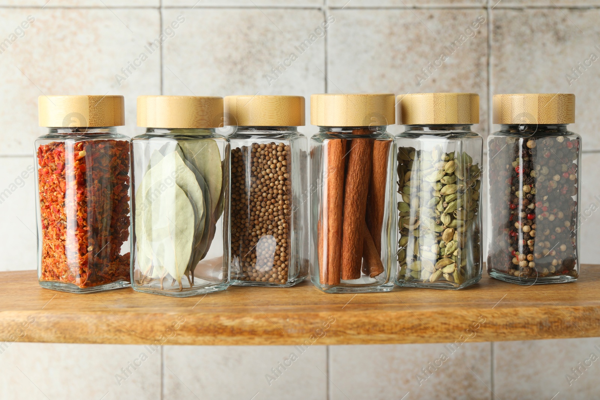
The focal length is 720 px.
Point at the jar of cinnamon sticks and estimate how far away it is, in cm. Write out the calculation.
Position in the image: (353, 192)
Edges: (353, 95), (353, 291)
Apparent size = 291 - 95 = 196 px
Actual size ≈ 10.2 cm
Distance from the camera = focal length · actual size / apparent size = 720 · 10.2 / 196 = 37.5 cm
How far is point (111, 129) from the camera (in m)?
0.396
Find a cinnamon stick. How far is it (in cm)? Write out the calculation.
Position in the image: (356, 205)
Edges: (348, 279), (362, 130)
Apparent size = √((362 - 348)² + (279 - 130)²) = 150 px
Actual size ≈ 7.8 cm
Distance from the camera = focal length · actual size / apparent size = 720 · 7.8 / 150 = 37.4 cm
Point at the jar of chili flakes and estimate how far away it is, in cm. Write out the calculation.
Position in the image: (82, 193)
Edges: (80, 96), (84, 290)
Apparent size = √((84 - 80)² + (290 - 96)²) = 194 px
Actual size ≈ 10.3 cm
Distance from the camera = focal length · actual size / apparent size = 720 · 10.3 / 194 = 38.2 cm
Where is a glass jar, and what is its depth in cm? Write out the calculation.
Position in the image: (180, 197)
Edges: (180, 96), (180, 295)
Apparent size = 295 - 96 = 199 px
Actual size ≈ 10.4 cm
Distance from the camera = focal length · actual size / apparent size = 720 · 10.4 / 199 = 37.6 cm
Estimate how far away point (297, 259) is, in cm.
39.7
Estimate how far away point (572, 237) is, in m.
0.387
